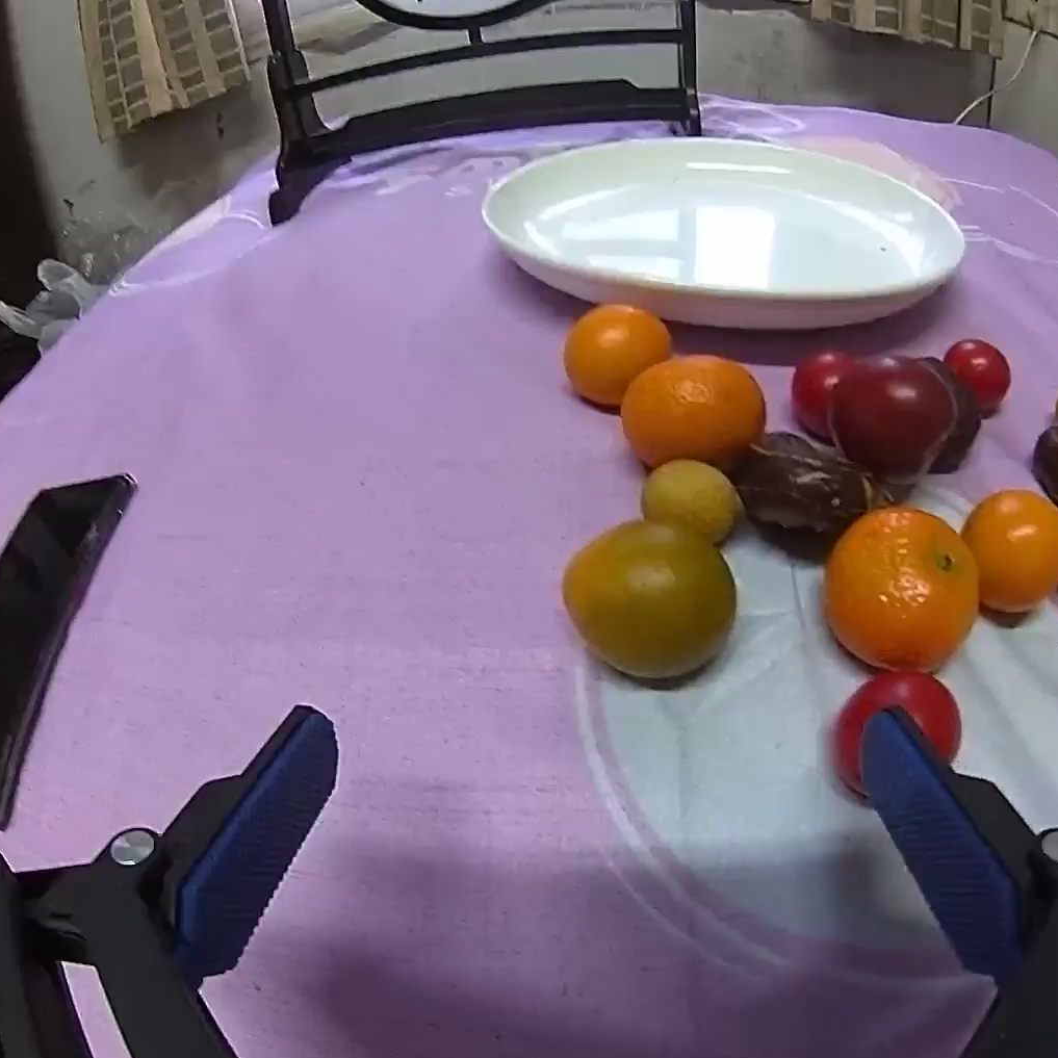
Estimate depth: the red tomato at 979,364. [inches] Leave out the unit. 8.4
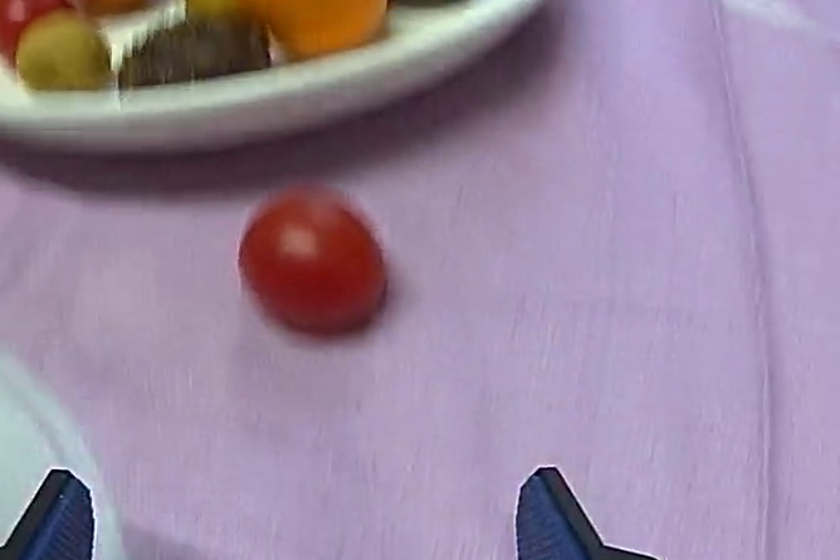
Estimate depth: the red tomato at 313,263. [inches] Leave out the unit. 6.2
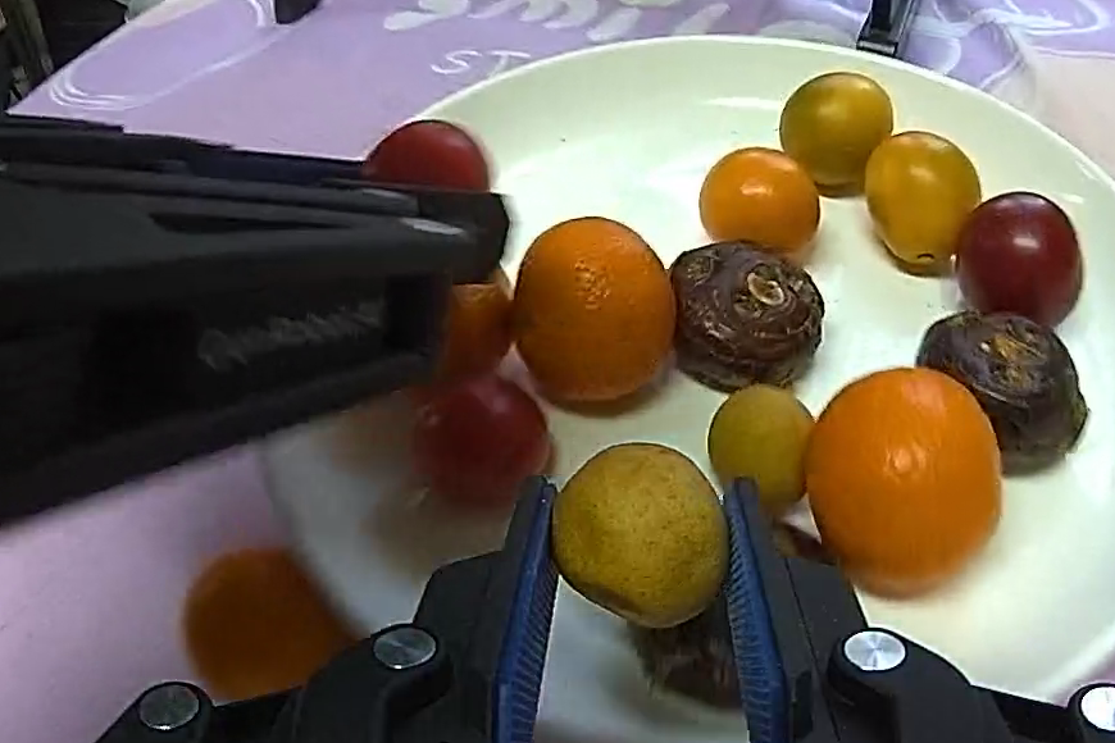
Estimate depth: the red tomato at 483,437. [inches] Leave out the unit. 6.6
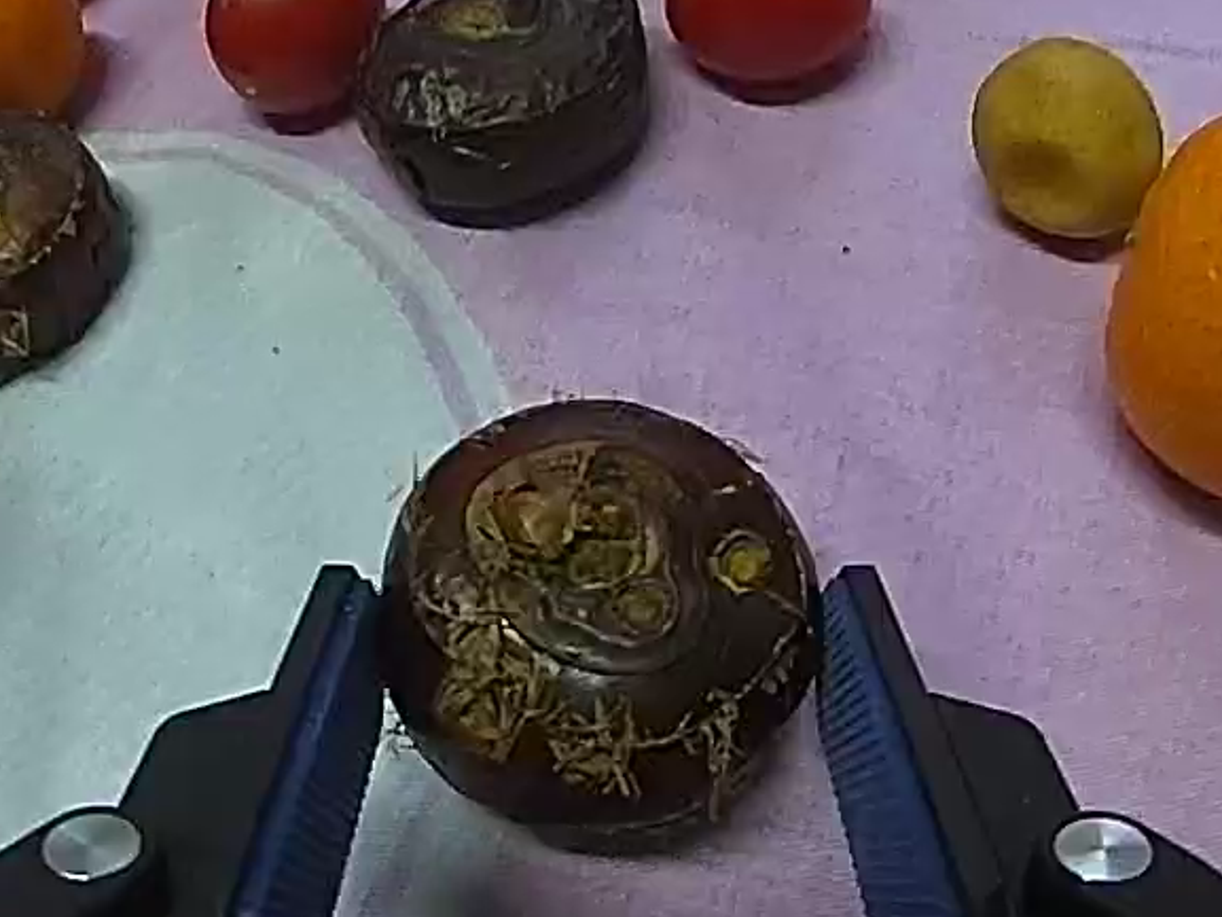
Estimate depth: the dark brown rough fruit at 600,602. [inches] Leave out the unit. 4.4
